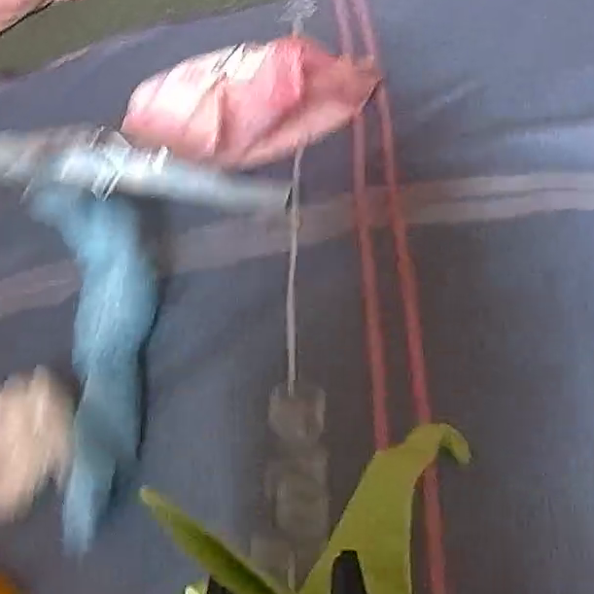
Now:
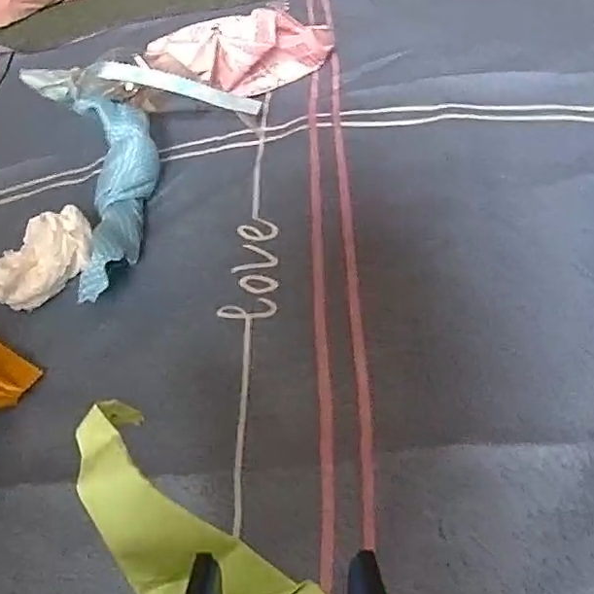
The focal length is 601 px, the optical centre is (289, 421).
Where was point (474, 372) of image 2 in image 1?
out of view
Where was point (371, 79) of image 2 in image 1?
[435, 132]
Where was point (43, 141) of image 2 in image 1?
[19, 219]
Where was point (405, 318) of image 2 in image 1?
[506, 581]
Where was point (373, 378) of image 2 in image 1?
out of view
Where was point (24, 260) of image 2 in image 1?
out of view
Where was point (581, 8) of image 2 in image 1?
out of view
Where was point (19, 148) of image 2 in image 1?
out of view
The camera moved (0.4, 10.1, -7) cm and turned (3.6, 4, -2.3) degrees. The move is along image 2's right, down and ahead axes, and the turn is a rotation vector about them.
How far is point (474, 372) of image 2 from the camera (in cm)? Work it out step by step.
In image 1: out of view, so can't triangulate
Estimated depth: about 21.4 cm
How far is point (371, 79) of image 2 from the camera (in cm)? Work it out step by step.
In image 1: (435, 132)
Lens distortion: too large to triangulate
Estimated depth: about 34.2 cm
